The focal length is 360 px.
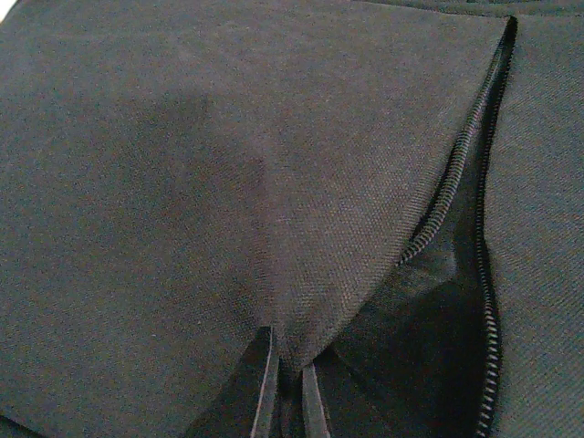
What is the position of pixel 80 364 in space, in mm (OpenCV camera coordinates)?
(-73, 50, 124)

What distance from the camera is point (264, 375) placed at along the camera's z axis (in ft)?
0.22

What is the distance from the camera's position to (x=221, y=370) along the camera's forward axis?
0.374 feet

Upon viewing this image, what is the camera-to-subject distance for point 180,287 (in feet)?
0.48

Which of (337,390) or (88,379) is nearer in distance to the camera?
(337,390)

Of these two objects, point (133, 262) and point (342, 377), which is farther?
point (133, 262)

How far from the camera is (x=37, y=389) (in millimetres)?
121

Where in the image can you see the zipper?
[484,274]

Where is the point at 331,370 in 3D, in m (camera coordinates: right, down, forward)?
(0.008, 0.029, 0.068)

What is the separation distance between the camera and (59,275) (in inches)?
5.84

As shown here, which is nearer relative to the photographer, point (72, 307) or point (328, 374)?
point (328, 374)

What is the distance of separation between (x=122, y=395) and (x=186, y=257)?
5.7cm

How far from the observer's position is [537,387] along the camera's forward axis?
0.304 ft

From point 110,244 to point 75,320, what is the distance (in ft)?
0.12

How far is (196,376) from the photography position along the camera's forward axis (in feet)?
0.38

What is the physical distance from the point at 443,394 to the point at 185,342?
83 millimetres

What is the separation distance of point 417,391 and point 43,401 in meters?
0.12

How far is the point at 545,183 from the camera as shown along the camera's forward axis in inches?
5.22
